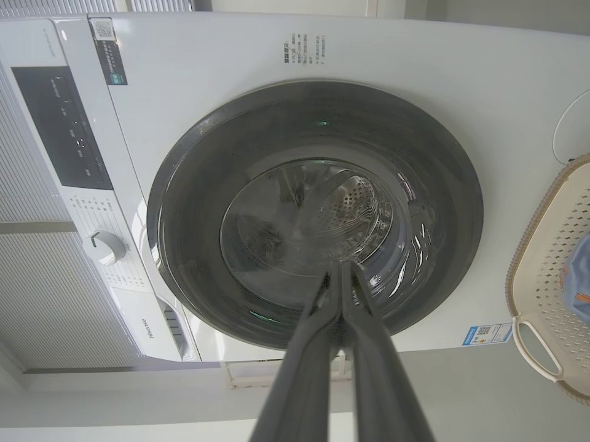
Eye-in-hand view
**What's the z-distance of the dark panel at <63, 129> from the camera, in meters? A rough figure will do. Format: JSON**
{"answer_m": 0.34}

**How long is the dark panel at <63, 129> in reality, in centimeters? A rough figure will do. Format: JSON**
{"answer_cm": 15}

